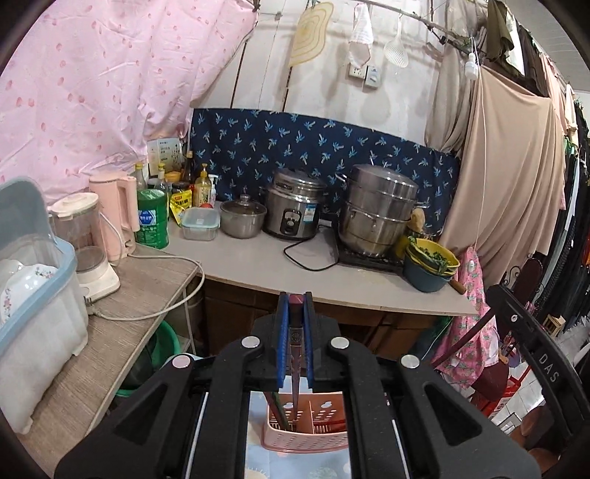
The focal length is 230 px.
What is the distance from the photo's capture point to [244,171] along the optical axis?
112.0 centimetres

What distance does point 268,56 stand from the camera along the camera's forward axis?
3.000 ft

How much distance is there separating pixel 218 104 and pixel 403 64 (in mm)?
976

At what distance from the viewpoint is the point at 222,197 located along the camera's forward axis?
1179 mm

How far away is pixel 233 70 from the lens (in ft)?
3.11

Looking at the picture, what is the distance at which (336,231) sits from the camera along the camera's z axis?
1061mm

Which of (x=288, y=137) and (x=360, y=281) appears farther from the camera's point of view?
(x=288, y=137)

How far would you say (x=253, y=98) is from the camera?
40.17 inches

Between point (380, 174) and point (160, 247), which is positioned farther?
point (380, 174)

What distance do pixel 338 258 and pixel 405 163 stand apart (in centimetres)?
63.4

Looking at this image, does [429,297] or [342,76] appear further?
[342,76]

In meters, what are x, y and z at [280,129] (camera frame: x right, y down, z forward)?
(-0.071, -0.521, 0.991)

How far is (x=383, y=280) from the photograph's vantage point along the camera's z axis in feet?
2.61

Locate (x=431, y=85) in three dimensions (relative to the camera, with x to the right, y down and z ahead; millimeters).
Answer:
(788, -892, 916)

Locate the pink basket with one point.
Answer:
(310,432)

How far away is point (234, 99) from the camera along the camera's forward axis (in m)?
1.02

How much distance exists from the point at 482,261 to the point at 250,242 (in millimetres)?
1323

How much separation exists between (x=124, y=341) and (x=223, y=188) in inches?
38.28
